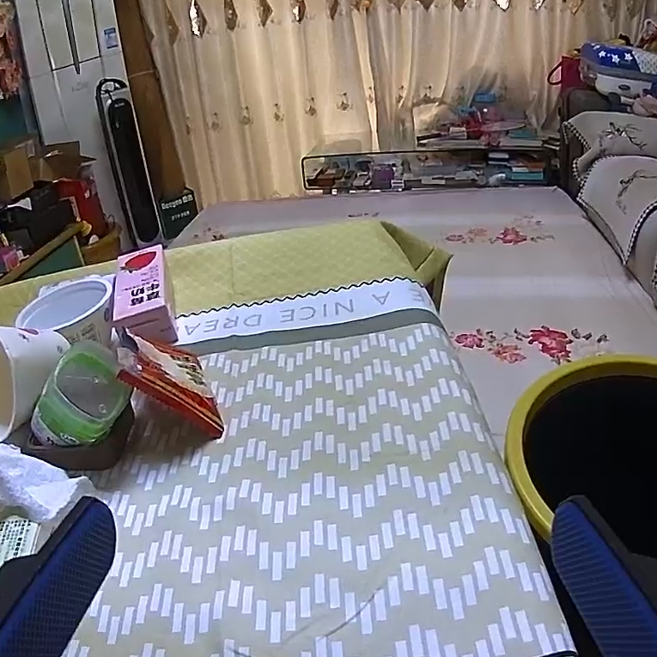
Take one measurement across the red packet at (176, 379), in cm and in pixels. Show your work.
True size ~ 7.6 cm
Edge pixels: (121, 343), (218, 407)
Size in pixels = sqrt((218 - 121)**2 + (407 - 343)**2) = 116 px
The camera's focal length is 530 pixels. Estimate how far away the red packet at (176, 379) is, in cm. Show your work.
Depth = focal length * true size / size in pixels = 530 * 7.6 / 116 = 34.7 cm
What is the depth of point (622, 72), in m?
1.744
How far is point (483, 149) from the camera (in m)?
2.385
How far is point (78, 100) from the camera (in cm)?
221.3
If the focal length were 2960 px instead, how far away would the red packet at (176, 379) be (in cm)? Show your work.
Depth = focal length * true size / size in pixels = 2960 * 7.6 / 116 = 193.9 cm
